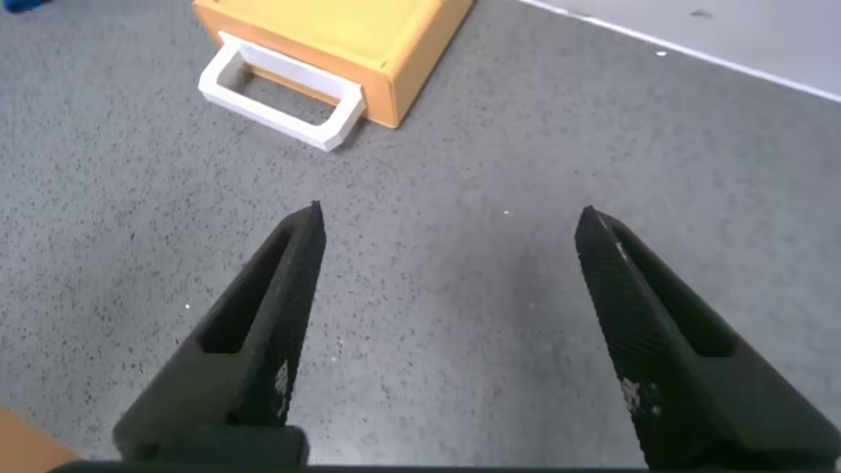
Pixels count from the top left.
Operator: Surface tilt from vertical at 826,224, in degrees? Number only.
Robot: 90
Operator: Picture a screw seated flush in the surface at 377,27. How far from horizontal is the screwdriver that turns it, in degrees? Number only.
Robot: 87
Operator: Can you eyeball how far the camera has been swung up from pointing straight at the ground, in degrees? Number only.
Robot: 21
